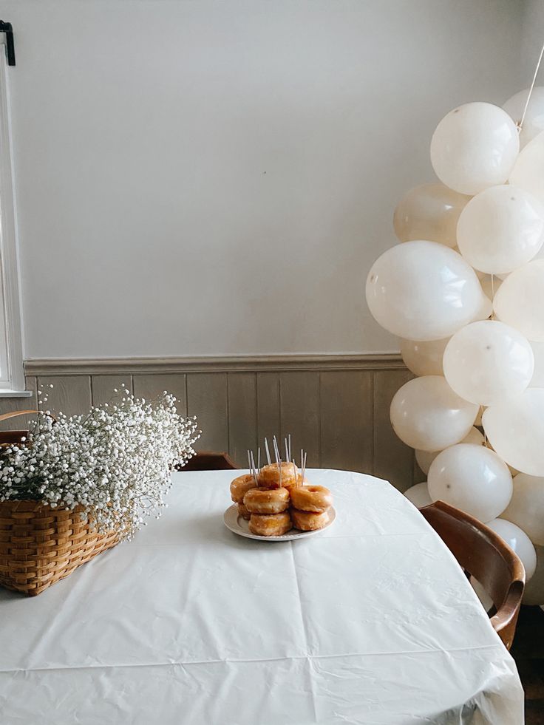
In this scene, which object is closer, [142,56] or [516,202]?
[516,202]

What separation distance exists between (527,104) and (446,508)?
1314 mm

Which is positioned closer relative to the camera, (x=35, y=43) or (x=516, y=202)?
(x=516, y=202)

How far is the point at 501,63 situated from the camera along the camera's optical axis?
2469 mm

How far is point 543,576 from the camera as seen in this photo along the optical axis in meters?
2.05

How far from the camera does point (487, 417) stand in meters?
1.93

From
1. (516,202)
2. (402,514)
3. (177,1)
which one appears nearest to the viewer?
(402,514)

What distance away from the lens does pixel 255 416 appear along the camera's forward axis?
2609 mm

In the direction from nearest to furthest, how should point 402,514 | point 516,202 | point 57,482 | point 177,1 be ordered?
point 57,482, point 402,514, point 516,202, point 177,1

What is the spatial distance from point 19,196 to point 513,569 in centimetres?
229

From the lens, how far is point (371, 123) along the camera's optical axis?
249cm

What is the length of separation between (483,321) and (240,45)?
58.8 inches

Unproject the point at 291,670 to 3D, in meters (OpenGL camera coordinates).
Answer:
(0.03, -0.44, -0.87)

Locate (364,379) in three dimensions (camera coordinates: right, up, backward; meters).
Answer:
(0.39, -0.07, -2.60)

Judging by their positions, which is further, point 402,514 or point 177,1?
point 177,1

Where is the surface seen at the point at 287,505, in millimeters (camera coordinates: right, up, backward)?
(32, -301, -1280)

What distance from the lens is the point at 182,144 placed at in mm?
2488

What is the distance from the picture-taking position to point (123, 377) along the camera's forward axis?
8.51 feet

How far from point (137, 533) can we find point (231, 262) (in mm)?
1449

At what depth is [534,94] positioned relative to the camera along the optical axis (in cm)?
194

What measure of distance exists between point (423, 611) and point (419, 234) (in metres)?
1.36

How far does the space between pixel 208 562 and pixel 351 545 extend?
29 cm

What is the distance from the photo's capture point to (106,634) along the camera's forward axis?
3.15 feet
